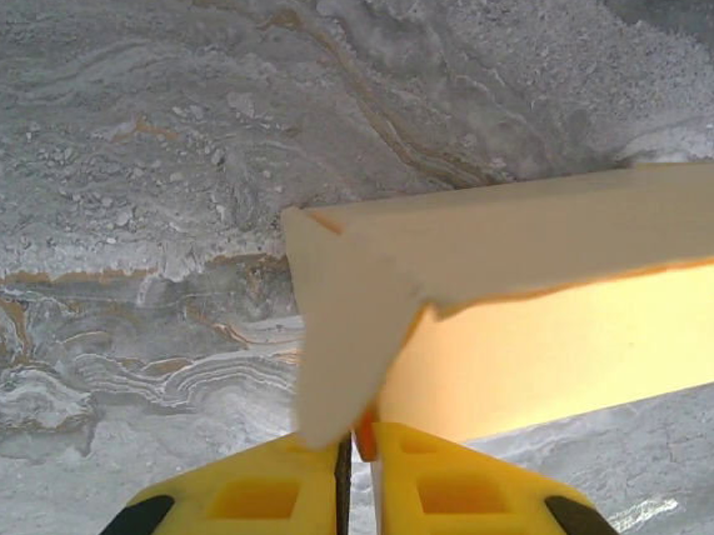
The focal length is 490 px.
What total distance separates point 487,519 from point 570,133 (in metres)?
0.19

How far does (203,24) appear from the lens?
0.17m

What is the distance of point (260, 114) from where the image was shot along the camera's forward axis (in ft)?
0.58

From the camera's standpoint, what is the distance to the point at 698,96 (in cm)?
21.9

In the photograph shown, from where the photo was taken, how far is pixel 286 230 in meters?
0.18

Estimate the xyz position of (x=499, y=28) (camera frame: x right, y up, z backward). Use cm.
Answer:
(5.6, 9.5, -19.3)

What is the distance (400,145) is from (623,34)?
0.11 metres

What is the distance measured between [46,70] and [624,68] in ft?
0.73

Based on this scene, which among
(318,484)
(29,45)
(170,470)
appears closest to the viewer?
(318,484)

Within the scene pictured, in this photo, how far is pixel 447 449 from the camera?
0.08 meters

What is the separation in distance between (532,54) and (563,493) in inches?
7.19

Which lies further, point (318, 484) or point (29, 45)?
point (29, 45)

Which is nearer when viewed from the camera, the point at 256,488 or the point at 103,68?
the point at 256,488

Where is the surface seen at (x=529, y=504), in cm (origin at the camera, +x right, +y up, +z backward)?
(2.1, -2.9, -6.0)

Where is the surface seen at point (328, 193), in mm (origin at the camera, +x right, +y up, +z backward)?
(-11, 28, -185)

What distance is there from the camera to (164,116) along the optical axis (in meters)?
0.17

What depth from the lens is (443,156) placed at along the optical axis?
194mm

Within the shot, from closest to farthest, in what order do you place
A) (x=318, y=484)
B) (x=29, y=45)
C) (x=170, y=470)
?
1. (x=318, y=484)
2. (x=29, y=45)
3. (x=170, y=470)

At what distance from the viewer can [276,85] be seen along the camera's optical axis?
176 mm

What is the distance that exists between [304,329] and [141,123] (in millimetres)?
92

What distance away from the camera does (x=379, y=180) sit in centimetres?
18.9

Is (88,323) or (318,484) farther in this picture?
(88,323)

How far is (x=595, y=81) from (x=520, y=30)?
40mm
